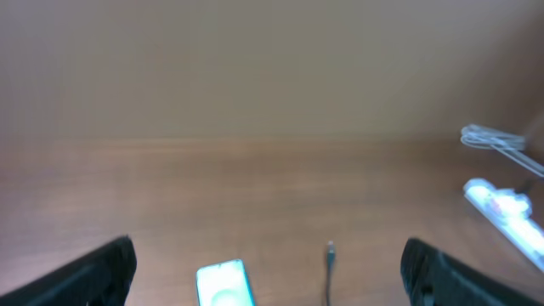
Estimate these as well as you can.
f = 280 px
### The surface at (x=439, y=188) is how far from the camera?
62.6 centimeters

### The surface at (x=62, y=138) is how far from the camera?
56.6 centimeters

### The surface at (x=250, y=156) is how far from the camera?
62.4 centimeters

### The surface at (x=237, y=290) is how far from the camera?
37.7 centimeters

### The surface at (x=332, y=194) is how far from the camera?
56.3 centimeters

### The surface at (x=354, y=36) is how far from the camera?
56.5 centimeters

